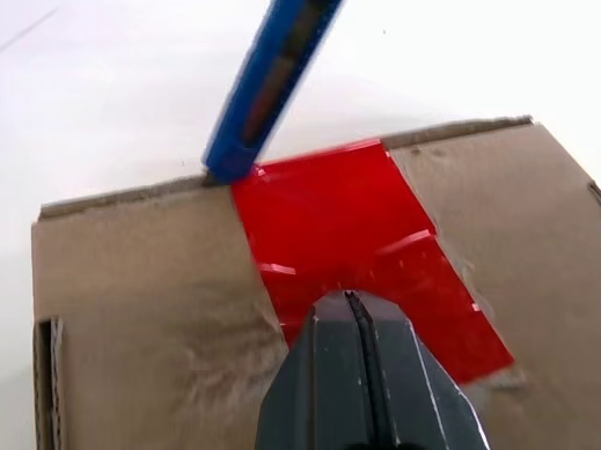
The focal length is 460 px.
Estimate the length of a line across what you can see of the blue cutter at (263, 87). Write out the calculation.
True size ~ 1.3 cm
Edge pixels: (239, 75), (288, 100)
Size in pixels = sqrt((288 - 239)**2 + (100 - 75)**2) = 55 px
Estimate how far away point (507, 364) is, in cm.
10.1
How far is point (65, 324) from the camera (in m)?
0.096
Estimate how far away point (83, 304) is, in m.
0.099
